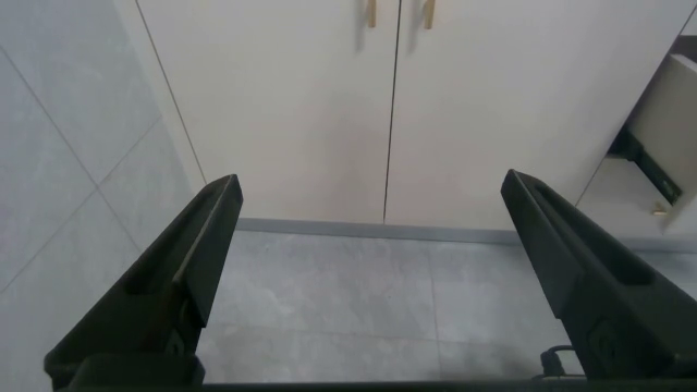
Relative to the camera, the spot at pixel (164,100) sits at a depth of 66.8 cm.
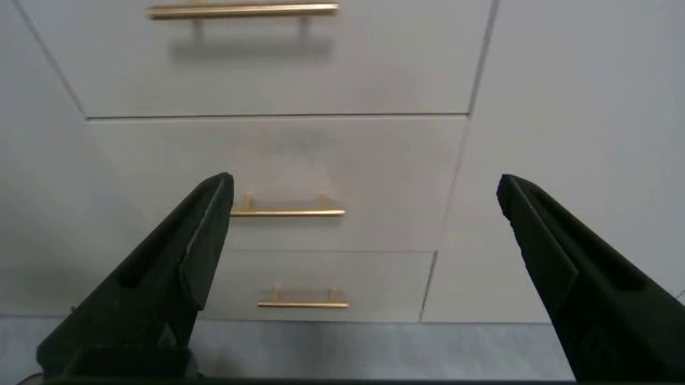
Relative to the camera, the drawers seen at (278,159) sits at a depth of 39.9 cm.
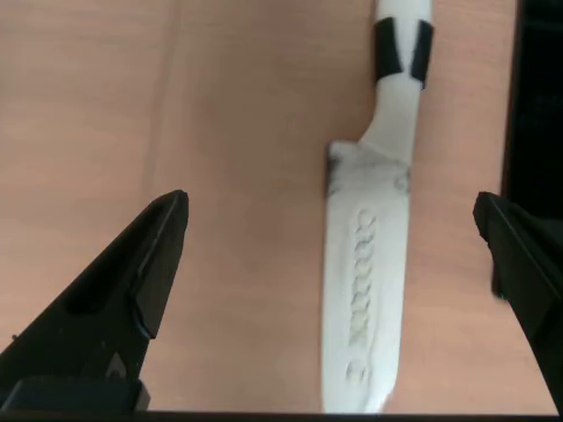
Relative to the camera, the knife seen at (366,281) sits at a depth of 20.9 cm.
